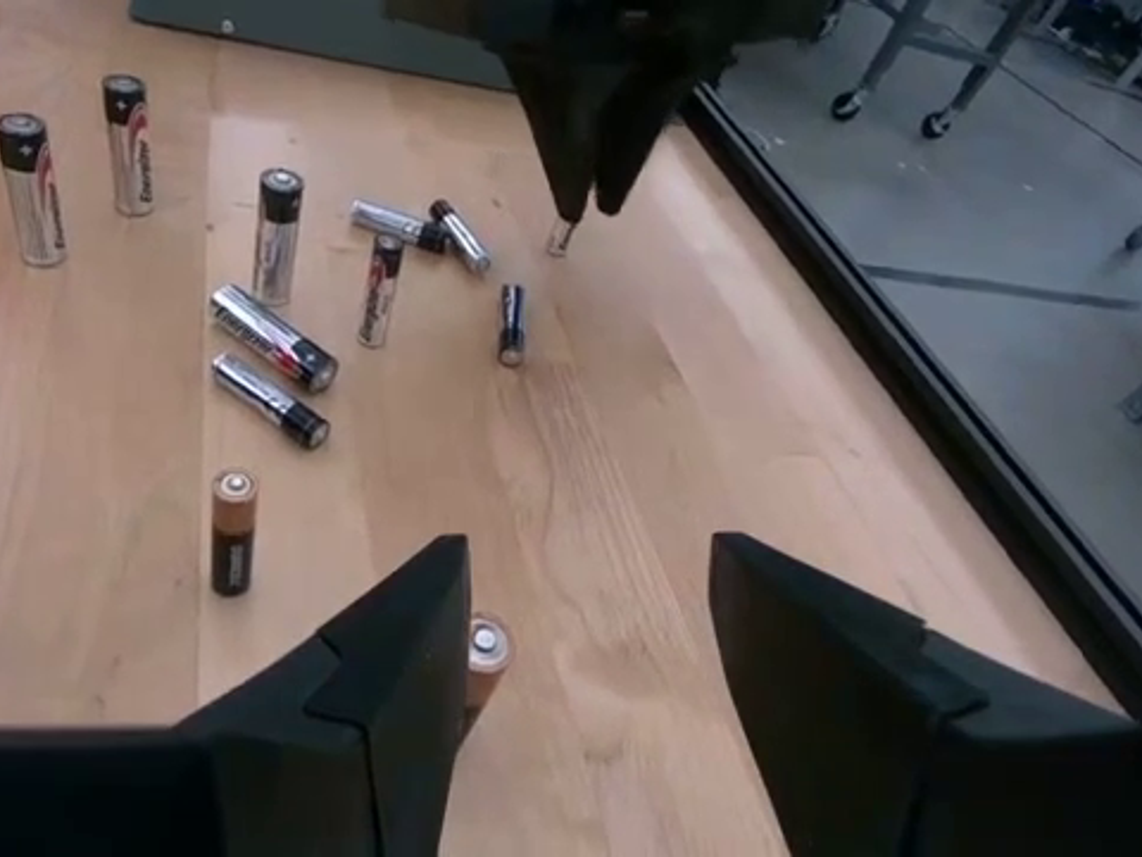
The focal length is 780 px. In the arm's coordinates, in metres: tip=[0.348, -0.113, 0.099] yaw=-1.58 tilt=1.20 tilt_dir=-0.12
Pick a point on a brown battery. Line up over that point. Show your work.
Brown battery: pixel (488, 629)
Spot straight below the gripper: (435, 835)
Gap right in the picture ≈ -0.001 m
Gap up in the picture ≈ 0.023 m
Picture right, in the arm's axes = (cos(yaw), sin(yaw)) = (cos(-1.58), sin(-1.58)) = (-0.009, -1.000)
Picture up, in the arm's axes = (-sin(yaw), cos(yaw)) = (1.000, -0.009)
Move = gap right × picture right + gap up × picture up = -0.001 × (-0.009, -1.000) + 0.023 × (1.000, -0.009) = (0.023, 0.001) m
Target = tip + move = (0.348, -0.113) + (0.023, 0.001) = (0.371, -0.112) m
Distance to move = √(0.023² + 0.001²) = 0.023 m
Lined up already (within 0.02 m)? 0.023 ≥ 0.02, so no
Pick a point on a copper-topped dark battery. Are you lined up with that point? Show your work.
Copper-topped dark battery: pixel (234, 491)
Spot straight below the gripper: (435, 835)
Gap right in the picture ≈ -0.060 m
Gap up in the picture ≈ 0.052 m
Picture right, in the arm's axes = (cos(yaw), sin(yaw)) = (cos(-1.58), sin(-1.58)) = (-0.009, -1.000)
Picture up, in the arm's axes = (-sin(yaw), cos(yaw)) = (1.000, -0.009)
Move = gap right × picture right + gap up × picture up = -0.060 × (-0.009, -1.000) + 0.052 × (1.000, -0.009) = (0.053, 0.060) m
Target = tip + move = (0.348, -0.113) + (0.053, 0.060) = (0.401, -0.053) m
Distance to move = √(0.053² + 0.060²) = 0.080 m
Lined up (within 0.02 m)? 0.080 ≥ 0.02, so no
